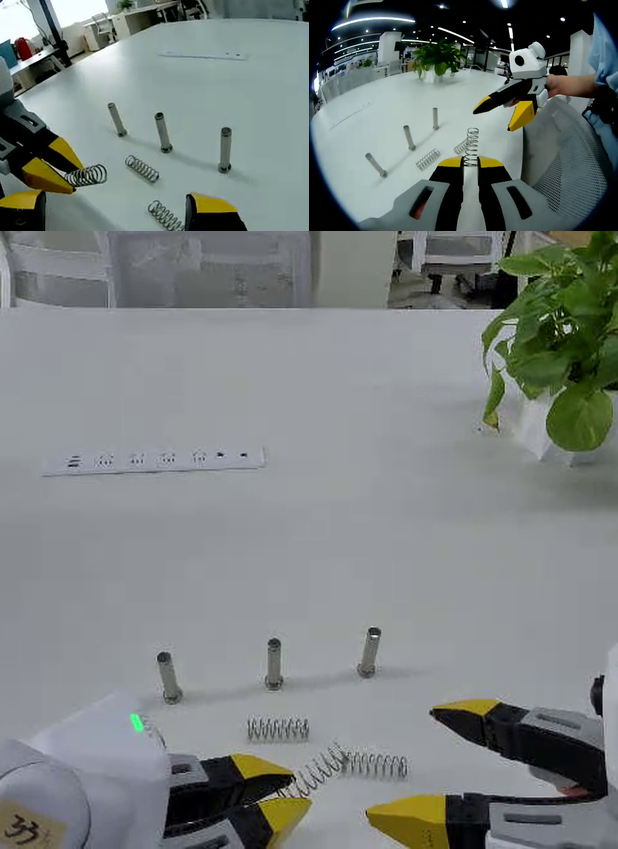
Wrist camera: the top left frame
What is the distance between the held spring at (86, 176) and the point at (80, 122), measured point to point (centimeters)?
Roughly 25.5 cm in a straight line.

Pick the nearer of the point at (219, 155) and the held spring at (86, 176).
Should be the held spring at (86, 176).

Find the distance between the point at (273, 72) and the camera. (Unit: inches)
The camera is 15.0 in from the point at (273, 72).

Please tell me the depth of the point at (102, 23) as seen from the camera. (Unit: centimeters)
I'd say 377.5 cm.

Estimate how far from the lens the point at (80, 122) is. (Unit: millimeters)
Looks like 392 mm.

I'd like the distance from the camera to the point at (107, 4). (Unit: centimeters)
Estimated at 428.9 cm.

